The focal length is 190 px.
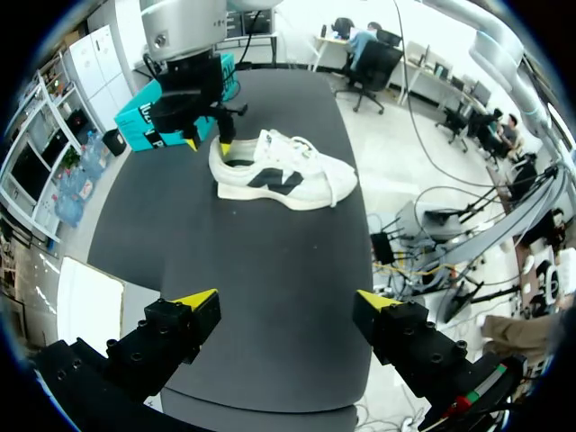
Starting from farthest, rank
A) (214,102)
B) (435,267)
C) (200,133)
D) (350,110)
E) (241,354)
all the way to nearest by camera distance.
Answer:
(350,110) → (435,267) → (200,133) → (241,354) → (214,102)

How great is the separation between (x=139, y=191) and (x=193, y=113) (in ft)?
1.152

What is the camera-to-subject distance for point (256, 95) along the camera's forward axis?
22.71 inches

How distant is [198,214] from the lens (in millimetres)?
358

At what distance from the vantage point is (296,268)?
0.322 m

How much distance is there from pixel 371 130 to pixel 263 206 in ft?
6.227

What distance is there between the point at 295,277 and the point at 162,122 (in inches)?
11.96

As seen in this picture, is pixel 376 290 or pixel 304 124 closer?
pixel 304 124

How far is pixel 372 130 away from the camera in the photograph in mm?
1729

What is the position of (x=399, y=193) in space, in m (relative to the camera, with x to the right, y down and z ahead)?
(0.921, -0.232, 1.379)

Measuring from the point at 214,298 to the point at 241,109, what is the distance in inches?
9.45

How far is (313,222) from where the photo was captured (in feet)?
1.187

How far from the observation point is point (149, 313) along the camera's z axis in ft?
0.201

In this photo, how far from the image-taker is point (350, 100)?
1986 millimetres

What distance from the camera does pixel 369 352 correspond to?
257 millimetres

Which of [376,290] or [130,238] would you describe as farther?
[376,290]

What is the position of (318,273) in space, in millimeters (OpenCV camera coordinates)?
(52, 91, 320)

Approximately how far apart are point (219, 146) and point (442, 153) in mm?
2648

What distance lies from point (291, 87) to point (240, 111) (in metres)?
0.549

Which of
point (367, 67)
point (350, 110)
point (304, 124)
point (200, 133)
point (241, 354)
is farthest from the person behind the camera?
point (350, 110)

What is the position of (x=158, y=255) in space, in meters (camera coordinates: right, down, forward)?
(-0.261, 0.069, 0.315)

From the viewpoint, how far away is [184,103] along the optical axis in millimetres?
162
